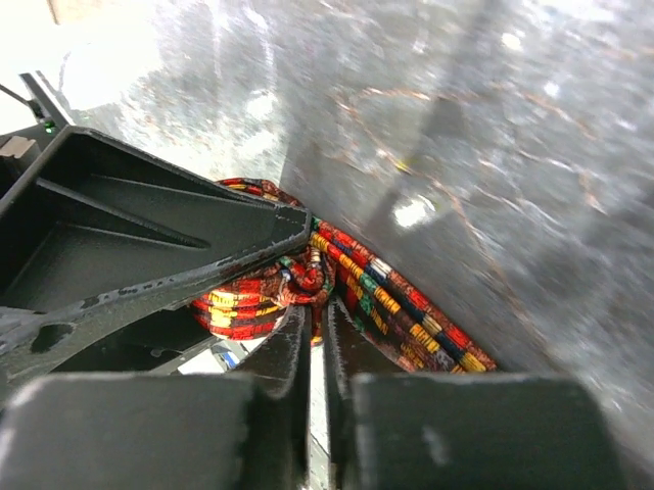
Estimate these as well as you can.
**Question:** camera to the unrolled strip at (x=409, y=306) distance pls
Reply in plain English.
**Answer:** 4.6 in from the camera.

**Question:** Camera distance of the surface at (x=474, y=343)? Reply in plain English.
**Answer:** 4.4 in or so.

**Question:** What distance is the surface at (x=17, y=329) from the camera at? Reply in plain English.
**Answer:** Depth: 3.5 in.

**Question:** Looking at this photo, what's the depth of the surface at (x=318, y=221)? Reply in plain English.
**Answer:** 5.5 in.

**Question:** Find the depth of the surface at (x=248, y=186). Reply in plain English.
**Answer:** It's about 5.7 in away.

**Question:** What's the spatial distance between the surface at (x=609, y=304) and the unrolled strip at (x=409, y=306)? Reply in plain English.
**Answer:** Somewhere around 2.0 in.

